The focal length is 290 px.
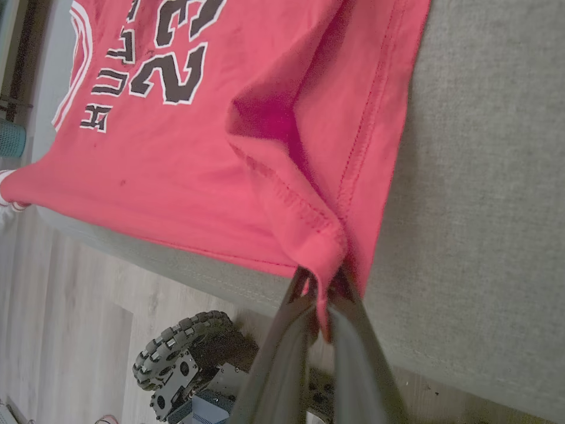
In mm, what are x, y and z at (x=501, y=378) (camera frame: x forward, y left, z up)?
(112, -97, -74)

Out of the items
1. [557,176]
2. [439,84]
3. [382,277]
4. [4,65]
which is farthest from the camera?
[4,65]

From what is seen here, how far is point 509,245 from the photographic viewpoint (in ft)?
0.328

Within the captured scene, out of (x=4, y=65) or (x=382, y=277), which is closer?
(x=382, y=277)

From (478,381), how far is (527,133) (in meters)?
0.103

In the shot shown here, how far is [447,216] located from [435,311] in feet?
0.143

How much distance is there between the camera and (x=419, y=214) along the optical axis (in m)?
0.118

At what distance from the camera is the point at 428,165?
11.4cm

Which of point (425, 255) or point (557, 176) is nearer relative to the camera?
point (557, 176)

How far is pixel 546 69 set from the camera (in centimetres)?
9.1

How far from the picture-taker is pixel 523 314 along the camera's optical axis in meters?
0.100

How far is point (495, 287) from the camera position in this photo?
10.5 centimetres

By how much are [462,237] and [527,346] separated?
0.053m

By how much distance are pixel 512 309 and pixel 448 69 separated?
0.098 meters

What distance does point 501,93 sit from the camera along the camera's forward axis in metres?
0.099

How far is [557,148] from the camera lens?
0.292 ft

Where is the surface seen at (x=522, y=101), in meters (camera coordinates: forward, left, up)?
(0.096, -0.085, 0.040)

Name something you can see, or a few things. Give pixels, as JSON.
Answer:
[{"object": "robot wheel", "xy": [183, 347]}]
